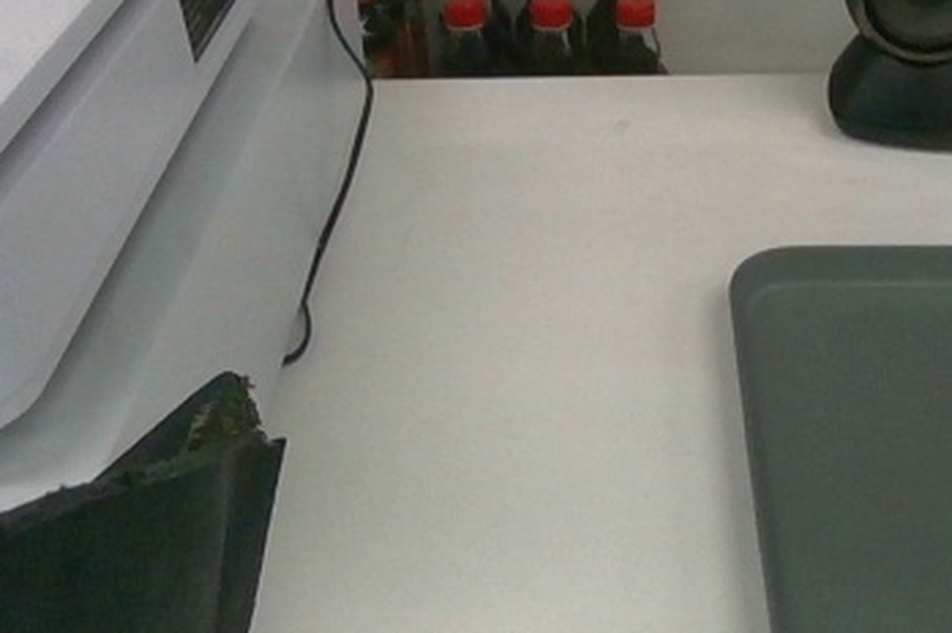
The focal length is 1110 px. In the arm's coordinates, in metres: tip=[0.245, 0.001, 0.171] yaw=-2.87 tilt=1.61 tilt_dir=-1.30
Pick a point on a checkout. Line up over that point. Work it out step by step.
Checkout: at (538, 293)
Spot straight below the gripper: below the picture
Gap right in the picture ≈ -0.040 m
Gap up in the picture ≈ 0.336 m
Picture right, in the arm's axes = (cos(yaw), sin(yaw)) = (cos(-2.87), sin(-2.87)) = (-0.963, -0.268)
Picture up, in the arm's axes = (-sin(yaw), cos(yaw)) = (0.268, -0.963)
Move = gap right × picture right + gap up × picture up = -0.040 × (-0.963, -0.268) + 0.336 × (0.268, -0.963) = (0.129, -0.313) m
New position = tip + move = (0.245, 0.001) + (0.129, -0.313) = (0.374, -0.312) m
Distance to move = √(0.129² + (-0.313)²) = 0.339 m
Lined up before the move (within 0.02 m)? 0.339 ≥ 0.02, so no
